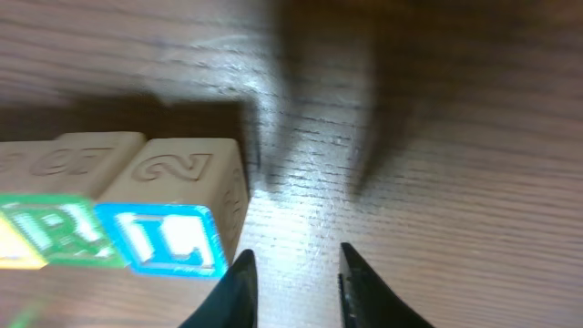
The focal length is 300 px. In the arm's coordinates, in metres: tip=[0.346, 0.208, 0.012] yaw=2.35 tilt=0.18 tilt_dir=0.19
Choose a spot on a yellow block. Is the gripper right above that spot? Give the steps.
Yellow block: pixel (19, 255)
Spot straight below the gripper: (294, 220)
Gap right in the picture ≈ -0.083 m
Gap up in the picture ≈ 0.007 m (measured parallel to the ground, though from here the point appears below the landing spot)
Picture right, in the arm's axes = (cos(yaw), sin(yaw)) = (cos(2.35), sin(2.35)) = (-0.703, 0.711)
Picture up, in the arm's axes = (-sin(yaw), cos(yaw)) = (-0.711, -0.703)
Move = gap right * picture right + gap up * picture up = -0.083 * (-0.703, 0.711) + 0.007 * (-0.711, -0.703) = (0.053, -0.064) m
Target = tip + move = (0.346, 0.208) + (0.053, -0.064) = (0.399, 0.144) m
Length of the move = sqrt(0.053^2 + (-0.064)^2) = 0.083 m
Lined up (within 0.02 m)? 0.083 >= 0.02, so no
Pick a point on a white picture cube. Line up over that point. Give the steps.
White picture cube: pixel (170, 209)
Spot straight below the gripper: (294, 220)
Gap right in the picture ≈ -0.028 m
Gap up in the picture ≈ 0.032 m
Picture right, in the arm's axes = (cos(yaw), sin(yaw)) = (cos(2.35), sin(2.35)) = (-0.703, 0.711)
Picture up, in the arm's axes = (-sin(yaw), cos(yaw)) = (-0.711, -0.703)
Move = gap right * picture right + gap up * picture up = -0.028 * (-0.703, 0.711) + 0.032 * (-0.711, -0.703) = (-0.003, -0.042) m
Target = tip + move = (0.346, 0.208) + (-0.003, -0.042) = (0.343, 0.166) m
Length of the move = sqrt((-0.003)^2 + (-0.042)^2) = 0.042 m
Lined up already (within 0.02 m)? 0.042 >= 0.02, so no
